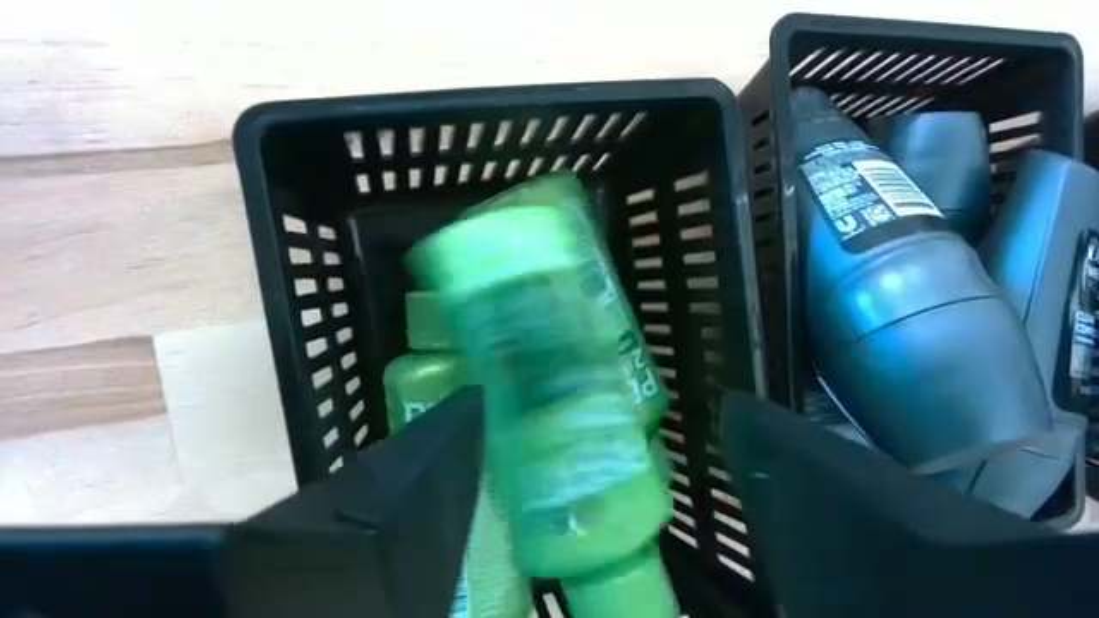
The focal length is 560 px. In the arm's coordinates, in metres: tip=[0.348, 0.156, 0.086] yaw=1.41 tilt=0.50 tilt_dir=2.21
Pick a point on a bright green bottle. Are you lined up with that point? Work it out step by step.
Bright green bottle: pixel (550, 395)
Going straight down, the gripper lands at: (544, 389)
Offset right in the picture ~ 0.001 m
Offset up in the picture ~ -0.002 m
Picture right, in the arm's axes = (cos(yaw), sin(yaw)) = (cos(1.41), sin(1.41)) = (0.160, 0.987)
Picture up, in the arm's axes = (-sin(yaw), cos(yaw)) = (-0.987, 0.160)
Move = offset right * picture right + offset up * picture up = 0.001 * (0.160, 0.987) + (-0.002) * (-0.987, 0.160) = (0.002, 0.001) m
Target = tip + move = (0.348, 0.156) + (0.002, 0.001) = (0.350, 0.157) m
Distance to move = sqrt(0.002**2 + 0.001**2) = 0.002 m
Lined up (within 0.02 m)? 0.002 < 0.02, so yes
